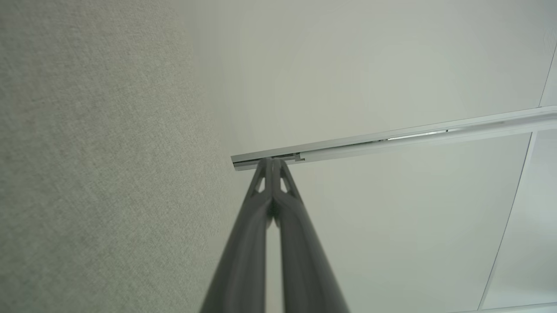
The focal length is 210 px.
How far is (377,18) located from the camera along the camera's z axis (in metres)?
0.553

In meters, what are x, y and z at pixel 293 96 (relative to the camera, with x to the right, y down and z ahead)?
(0.049, -0.164, 0.646)

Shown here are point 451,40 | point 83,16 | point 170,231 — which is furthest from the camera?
point 451,40

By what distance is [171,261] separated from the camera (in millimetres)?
202

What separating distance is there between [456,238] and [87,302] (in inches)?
41.12

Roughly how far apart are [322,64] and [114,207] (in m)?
0.589

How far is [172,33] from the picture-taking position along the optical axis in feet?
0.939

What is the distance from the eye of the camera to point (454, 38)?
55.8 cm

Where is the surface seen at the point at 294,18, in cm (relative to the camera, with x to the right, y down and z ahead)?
(4.7, -35.1, 56.1)

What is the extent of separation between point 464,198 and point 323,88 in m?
0.623

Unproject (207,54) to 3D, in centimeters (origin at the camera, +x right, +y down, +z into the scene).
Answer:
(-19.8, -27.6, 60.6)

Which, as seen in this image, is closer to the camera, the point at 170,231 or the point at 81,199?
the point at 81,199

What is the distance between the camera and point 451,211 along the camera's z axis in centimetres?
73.4

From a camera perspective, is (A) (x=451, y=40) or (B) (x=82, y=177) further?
(A) (x=451, y=40)

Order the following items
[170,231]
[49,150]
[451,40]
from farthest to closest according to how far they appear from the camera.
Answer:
1. [451,40]
2. [170,231]
3. [49,150]

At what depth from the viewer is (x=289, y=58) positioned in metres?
0.602

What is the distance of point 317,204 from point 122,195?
2.342 feet

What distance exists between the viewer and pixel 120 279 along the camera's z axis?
0.152m

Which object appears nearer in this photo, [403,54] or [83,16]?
[83,16]

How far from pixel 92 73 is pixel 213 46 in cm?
50.4

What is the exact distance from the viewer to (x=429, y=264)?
2.702 feet

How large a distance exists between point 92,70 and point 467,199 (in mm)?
994

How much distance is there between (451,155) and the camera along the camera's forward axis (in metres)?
0.663
